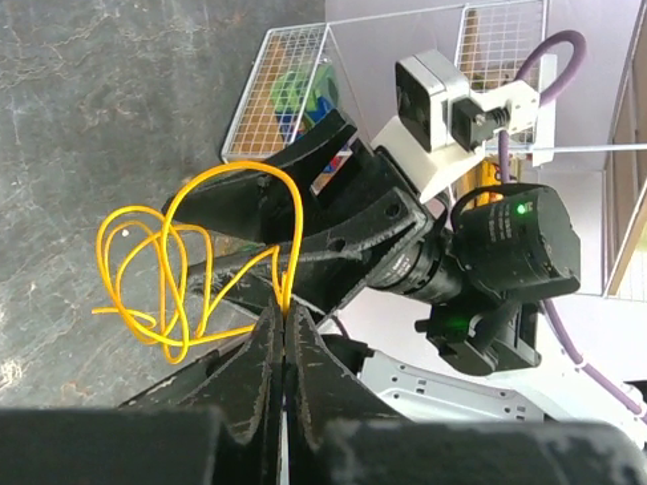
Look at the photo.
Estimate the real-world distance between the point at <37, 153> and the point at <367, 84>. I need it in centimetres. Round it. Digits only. 59
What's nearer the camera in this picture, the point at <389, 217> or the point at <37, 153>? point at <389, 217>
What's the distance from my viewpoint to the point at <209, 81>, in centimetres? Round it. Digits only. 54
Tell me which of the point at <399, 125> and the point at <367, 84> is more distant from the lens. point at <367, 84>
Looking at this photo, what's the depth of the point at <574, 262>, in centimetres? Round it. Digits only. 32
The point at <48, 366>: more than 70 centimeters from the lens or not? No.
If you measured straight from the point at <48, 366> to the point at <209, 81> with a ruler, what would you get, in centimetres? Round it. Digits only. 32
